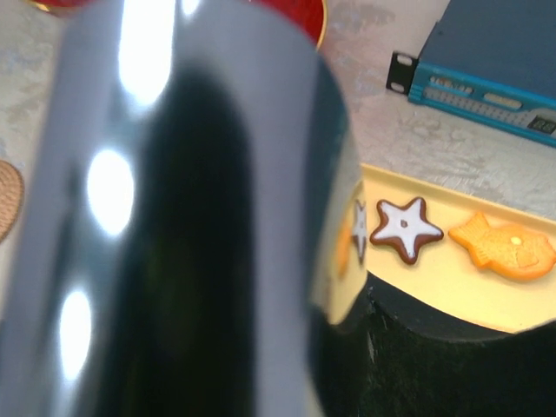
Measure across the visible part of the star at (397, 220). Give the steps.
Real span ~ 4.2 cm
Edges: (380, 201), (420, 246)
Apparent span = sqrt((420 - 380)**2 + (246 - 201)**2) = 60 px
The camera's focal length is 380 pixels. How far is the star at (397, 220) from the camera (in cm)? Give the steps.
Depth = focal length * real span / apparent span = 380 * 4.2 / 60 = 26.6 cm
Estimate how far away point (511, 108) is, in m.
0.27
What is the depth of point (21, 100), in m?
0.39
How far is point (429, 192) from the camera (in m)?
0.28
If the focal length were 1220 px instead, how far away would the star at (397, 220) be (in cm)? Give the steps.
Depth = focal length * real span / apparent span = 1220 * 4.2 / 60 = 85.4 cm
